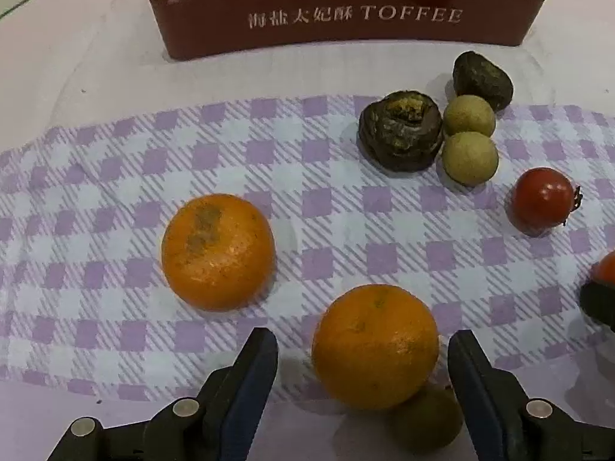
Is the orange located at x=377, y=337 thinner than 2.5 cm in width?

no

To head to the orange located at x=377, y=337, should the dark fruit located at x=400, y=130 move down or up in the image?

down

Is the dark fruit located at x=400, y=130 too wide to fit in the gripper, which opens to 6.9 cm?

no

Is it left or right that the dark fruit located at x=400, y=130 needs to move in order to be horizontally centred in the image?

left

